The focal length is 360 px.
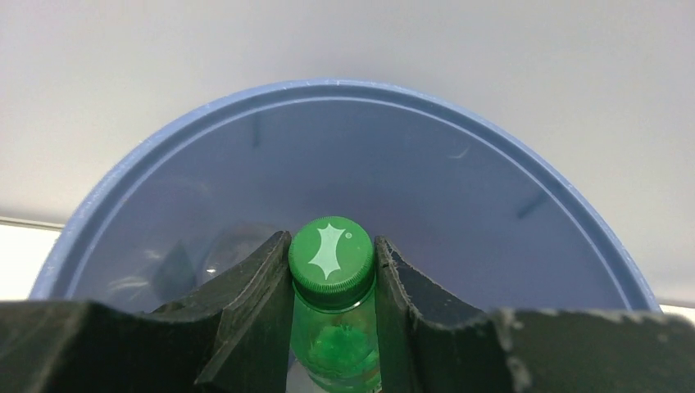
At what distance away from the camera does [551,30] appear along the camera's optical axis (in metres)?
0.188

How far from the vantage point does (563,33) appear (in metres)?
0.189

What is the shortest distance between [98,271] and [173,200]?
44mm

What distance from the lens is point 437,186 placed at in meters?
0.224

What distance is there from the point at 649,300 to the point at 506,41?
0.145m

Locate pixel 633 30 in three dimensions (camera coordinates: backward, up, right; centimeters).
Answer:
(-18.6, 9.1, 15.3)

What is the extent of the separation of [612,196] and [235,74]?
1.066 feet

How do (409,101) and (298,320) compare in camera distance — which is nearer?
(298,320)

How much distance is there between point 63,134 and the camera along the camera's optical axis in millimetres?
269

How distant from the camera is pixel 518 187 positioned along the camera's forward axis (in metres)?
0.195

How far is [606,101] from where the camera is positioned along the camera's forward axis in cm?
22.5

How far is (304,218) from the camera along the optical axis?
0.243 meters

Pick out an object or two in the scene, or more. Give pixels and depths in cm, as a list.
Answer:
- green bottle (334, 345): 13.7 cm

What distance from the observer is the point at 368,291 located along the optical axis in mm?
126

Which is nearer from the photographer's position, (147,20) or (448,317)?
(448,317)

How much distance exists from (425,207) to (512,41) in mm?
109

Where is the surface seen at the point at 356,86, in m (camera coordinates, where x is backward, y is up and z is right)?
(-0.194, 0.063, 0.006)

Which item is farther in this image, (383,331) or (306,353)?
(306,353)
